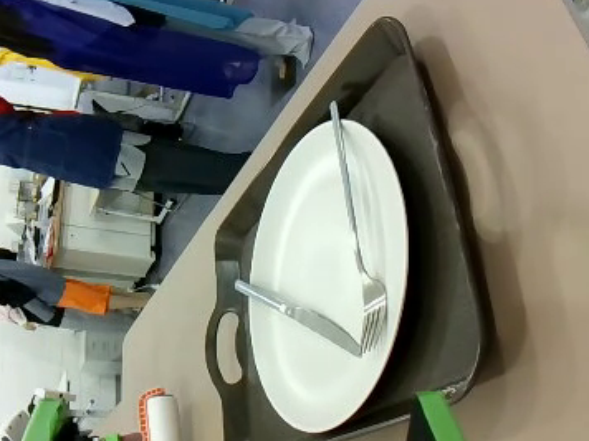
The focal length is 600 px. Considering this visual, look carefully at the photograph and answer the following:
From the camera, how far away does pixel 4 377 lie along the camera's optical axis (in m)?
4.031

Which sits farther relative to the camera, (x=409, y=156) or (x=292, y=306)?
(x=292, y=306)

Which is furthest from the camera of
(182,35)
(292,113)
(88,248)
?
(88,248)

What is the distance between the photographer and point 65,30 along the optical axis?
1917mm

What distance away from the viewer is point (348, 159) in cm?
48.3

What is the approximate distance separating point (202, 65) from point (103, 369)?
3.065 m

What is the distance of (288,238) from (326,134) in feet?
0.361

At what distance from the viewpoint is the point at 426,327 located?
1.271 ft

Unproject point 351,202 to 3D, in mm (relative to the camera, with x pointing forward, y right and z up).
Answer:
(465, 44, 14)

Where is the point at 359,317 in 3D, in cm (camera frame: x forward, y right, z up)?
(44.5, 4.9, -7.3)

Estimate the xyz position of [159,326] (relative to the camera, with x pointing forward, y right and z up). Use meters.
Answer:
(1.028, -0.237, -0.186)

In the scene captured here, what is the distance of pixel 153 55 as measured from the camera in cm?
213.0

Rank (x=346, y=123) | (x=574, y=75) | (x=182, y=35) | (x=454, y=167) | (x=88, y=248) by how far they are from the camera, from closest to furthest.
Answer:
(x=574, y=75) < (x=454, y=167) < (x=346, y=123) < (x=182, y=35) < (x=88, y=248)

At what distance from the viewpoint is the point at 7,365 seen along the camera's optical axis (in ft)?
13.374

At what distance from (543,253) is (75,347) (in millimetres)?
4590

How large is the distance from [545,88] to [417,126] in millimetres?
116

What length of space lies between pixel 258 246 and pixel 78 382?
13.910ft

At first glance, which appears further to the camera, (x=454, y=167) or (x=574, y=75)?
(x=454, y=167)

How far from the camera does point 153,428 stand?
0.785 m

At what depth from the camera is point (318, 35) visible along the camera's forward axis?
2426 millimetres

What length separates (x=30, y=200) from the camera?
4.552 metres

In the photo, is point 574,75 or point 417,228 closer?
point 574,75

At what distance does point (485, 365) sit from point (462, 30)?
0.748 ft
